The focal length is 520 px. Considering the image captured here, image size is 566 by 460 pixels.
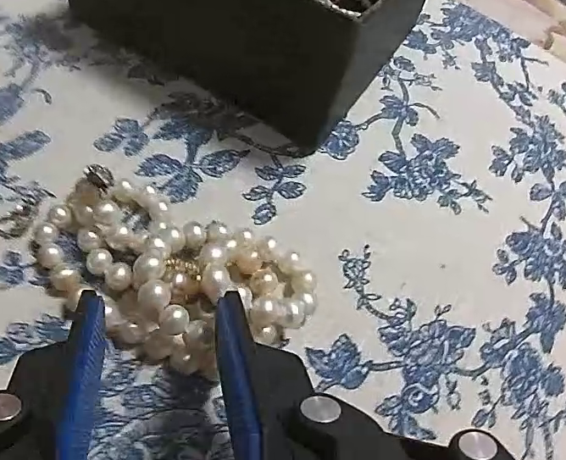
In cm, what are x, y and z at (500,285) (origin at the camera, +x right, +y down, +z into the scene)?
(7.8, 2.0, 17.4)

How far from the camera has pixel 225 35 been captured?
0.172m

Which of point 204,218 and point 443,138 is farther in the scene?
point 443,138

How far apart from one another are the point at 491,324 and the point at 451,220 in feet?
0.137

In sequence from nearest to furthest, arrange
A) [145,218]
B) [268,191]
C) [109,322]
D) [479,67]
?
[109,322] < [145,218] < [268,191] < [479,67]

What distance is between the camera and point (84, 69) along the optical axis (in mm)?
190

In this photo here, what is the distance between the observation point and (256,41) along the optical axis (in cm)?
16.7

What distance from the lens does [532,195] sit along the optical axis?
8.12 inches

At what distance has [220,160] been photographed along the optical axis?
0.580 ft

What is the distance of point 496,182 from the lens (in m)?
0.204

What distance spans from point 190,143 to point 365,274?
0.075 meters

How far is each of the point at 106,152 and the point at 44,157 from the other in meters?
0.021

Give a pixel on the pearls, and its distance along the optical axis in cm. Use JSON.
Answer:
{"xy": [173, 270], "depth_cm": 14.0}

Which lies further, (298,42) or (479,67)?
(479,67)

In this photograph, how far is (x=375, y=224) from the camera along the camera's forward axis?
0.578ft

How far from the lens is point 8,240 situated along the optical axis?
0.140 m

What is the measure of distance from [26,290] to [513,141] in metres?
0.210

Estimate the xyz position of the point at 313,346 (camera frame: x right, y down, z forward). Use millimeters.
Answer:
(9, 33, 145)
